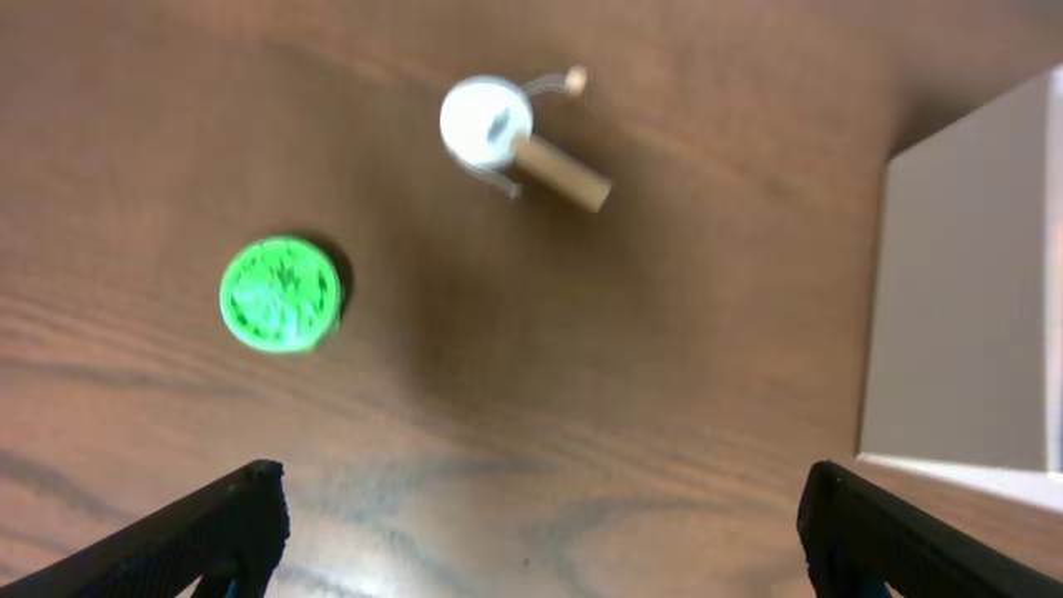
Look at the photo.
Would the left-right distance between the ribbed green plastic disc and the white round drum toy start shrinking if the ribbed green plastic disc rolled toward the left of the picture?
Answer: No
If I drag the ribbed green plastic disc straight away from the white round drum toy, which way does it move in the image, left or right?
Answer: Left
